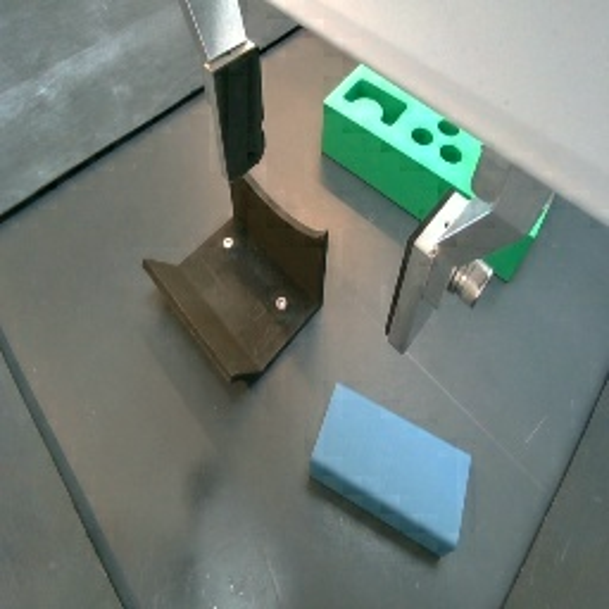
Q1. Please determine how far apart the surface at (398, 557) and the surface at (210, 248) are.
A1. About 25.6 centimetres.

Q2. What's the depth to the fixture @ (241, 298)?
A2. About 33.8 centimetres.

Q3. How much is the distance from the fixture @ (241, 298) to the green board @ (396, 148)?
A3. About 18.8 centimetres.

